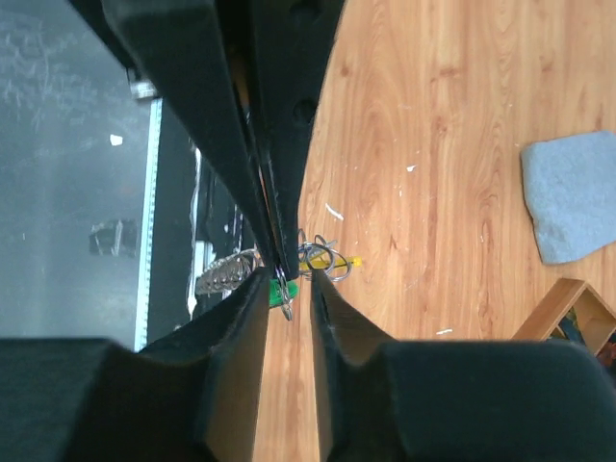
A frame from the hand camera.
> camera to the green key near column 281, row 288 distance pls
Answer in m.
Estimated at 0.165 m.
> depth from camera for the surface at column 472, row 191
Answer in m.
That's 0.584 m.
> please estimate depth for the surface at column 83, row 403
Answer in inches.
It's roughly 1.4 in from the lens.
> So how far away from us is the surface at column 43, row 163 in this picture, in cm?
It's 47.1 cm away.
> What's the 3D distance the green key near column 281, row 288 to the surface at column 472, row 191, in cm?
It comes to 50.6 cm.
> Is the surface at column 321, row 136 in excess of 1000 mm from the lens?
Nope.
